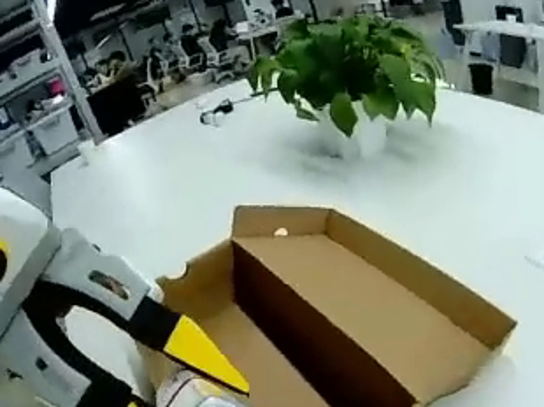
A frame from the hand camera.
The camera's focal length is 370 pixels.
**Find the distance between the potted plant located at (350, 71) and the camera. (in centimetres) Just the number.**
62

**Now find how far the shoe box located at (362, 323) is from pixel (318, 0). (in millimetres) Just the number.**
6283

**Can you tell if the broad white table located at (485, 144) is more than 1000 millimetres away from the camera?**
nope

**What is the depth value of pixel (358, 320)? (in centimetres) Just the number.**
30

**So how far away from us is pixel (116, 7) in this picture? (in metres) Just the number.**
5.27

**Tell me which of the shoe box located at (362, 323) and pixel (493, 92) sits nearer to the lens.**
shoe box located at (362, 323)

